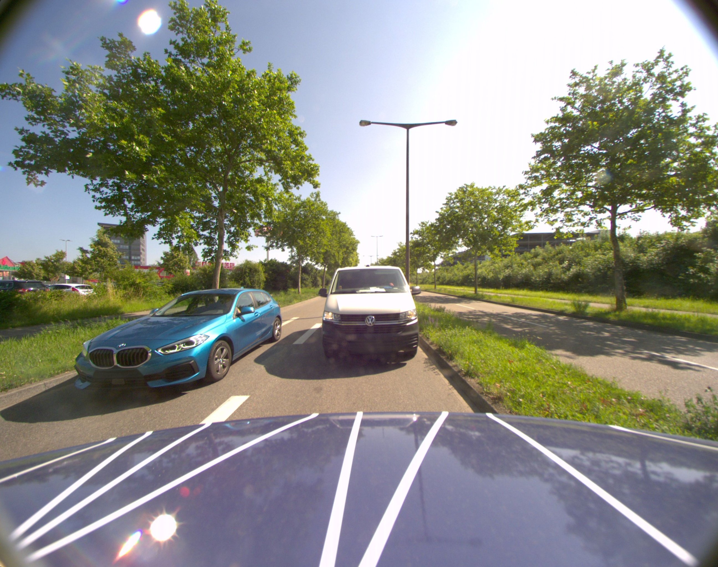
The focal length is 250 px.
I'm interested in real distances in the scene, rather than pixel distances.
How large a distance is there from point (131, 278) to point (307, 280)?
45.1 meters

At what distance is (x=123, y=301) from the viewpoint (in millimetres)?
15291

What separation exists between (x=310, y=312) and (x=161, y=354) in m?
10.8

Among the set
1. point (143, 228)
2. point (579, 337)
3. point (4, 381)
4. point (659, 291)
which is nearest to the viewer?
point (4, 381)

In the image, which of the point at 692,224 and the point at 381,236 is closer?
the point at 692,224

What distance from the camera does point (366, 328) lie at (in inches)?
173

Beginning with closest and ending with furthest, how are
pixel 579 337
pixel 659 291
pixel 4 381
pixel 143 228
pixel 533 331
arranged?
pixel 4 381 → pixel 579 337 → pixel 533 331 → pixel 143 228 → pixel 659 291

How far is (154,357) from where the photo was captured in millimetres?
3293

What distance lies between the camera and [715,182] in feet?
26.7

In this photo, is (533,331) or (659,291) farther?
(659,291)

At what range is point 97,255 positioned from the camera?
20.6 meters

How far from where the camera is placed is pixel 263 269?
111ft

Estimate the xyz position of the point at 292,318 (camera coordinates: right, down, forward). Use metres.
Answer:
(-3.19, 1.52, 11.79)

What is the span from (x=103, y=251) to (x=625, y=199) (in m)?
33.4

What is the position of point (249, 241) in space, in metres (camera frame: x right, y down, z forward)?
(-6.54, -2.63, 14.89)

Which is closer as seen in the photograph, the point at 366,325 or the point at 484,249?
the point at 366,325

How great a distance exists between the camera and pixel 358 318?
173 inches

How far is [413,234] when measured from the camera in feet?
134

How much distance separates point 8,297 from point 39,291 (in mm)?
5982

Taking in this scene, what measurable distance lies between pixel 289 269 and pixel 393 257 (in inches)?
1557

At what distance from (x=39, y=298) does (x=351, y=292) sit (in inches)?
782

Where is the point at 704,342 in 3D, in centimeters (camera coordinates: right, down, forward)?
(944, 154, 693)

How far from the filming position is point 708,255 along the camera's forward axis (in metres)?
18.1
